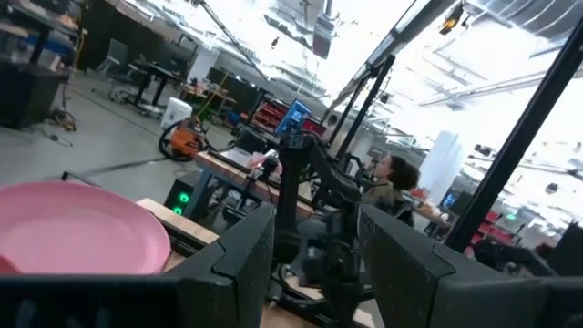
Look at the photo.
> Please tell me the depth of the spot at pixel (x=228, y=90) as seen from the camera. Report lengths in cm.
It's about 541.5cm away.
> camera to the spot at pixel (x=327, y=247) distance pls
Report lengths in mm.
About 555mm.
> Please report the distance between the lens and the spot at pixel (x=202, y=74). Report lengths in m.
It's about 5.418m away.
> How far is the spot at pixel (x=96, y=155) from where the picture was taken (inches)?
About 123.6in.
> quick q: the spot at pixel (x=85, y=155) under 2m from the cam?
No
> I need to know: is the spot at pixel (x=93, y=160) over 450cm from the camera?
No
